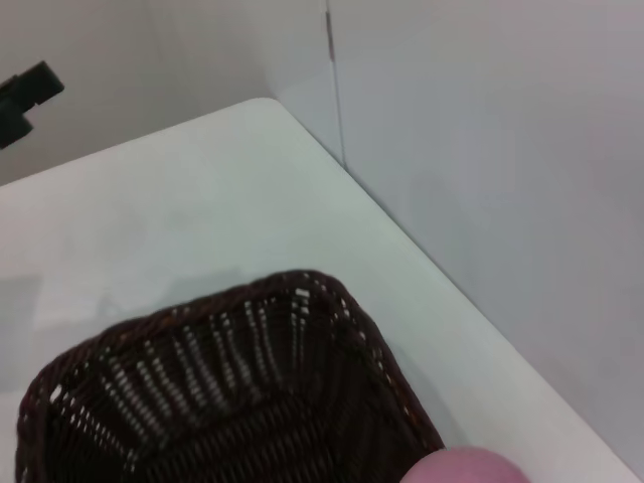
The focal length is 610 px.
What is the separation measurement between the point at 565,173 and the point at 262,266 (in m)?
0.371

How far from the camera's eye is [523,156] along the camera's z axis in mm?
452

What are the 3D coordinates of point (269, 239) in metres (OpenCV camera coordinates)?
(-0.071, -0.004, 0.726)

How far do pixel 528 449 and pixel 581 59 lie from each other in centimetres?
31.8

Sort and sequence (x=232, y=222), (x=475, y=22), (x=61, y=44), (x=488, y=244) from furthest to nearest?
(x=61, y=44) → (x=232, y=222) → (x=488, y=244) → (x=475, y=22)

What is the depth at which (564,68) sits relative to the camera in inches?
14.96

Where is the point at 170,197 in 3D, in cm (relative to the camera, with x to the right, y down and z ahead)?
(-20.8, -6.0, 80.3)

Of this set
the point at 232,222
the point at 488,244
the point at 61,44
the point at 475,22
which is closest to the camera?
the point at 475,22

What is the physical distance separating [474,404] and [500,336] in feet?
0.270

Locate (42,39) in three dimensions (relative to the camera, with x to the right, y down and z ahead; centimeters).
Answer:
(-51.7, -36.8, 111.3)

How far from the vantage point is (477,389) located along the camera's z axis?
21.92 inches

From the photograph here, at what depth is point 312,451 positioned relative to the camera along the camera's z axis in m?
0.517

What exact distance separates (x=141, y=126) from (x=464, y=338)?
36.85 inches

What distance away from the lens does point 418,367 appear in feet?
1.901

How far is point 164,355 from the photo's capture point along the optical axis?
0.509m

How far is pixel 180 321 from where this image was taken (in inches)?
19.61

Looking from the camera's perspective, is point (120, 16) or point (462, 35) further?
point (120, 16)

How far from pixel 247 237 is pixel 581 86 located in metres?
0.448

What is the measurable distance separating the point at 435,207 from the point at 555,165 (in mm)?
199

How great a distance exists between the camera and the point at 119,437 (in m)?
0.501

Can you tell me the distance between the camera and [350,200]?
765 mm

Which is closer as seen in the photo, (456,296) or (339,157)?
(456,296)

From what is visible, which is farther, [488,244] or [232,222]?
[232,222]
